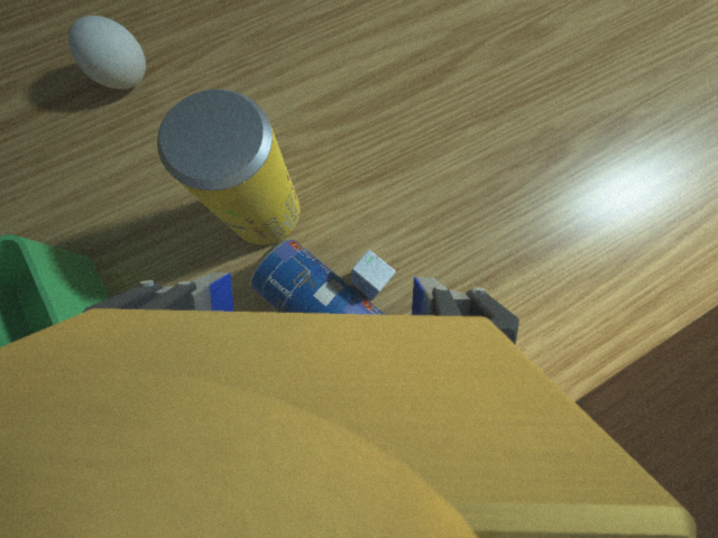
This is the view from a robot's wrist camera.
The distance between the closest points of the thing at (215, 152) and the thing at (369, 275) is 72 millimeters.
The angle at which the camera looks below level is 78 deg.
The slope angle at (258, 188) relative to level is 90 deg.
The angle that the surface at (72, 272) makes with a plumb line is 0 deg.
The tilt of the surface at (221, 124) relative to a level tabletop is 0 deg.
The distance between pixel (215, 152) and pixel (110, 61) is 210 millimeters.
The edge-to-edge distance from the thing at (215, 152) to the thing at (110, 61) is 146 millimeters.
